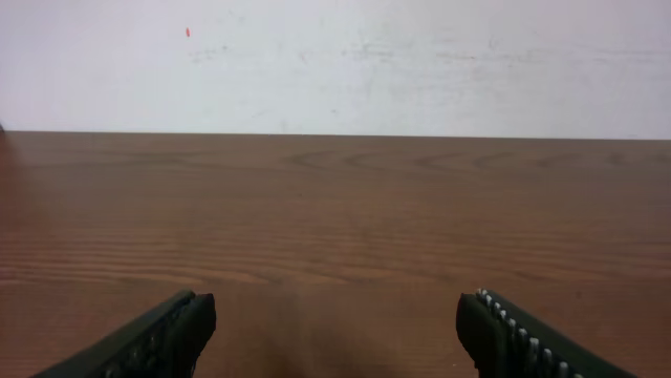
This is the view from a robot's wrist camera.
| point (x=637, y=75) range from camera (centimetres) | 58 |
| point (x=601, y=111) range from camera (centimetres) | 61 |
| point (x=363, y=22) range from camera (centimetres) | 53 |
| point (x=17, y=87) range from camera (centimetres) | 55 |
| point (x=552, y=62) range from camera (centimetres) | 57 |
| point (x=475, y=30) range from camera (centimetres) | 54 |
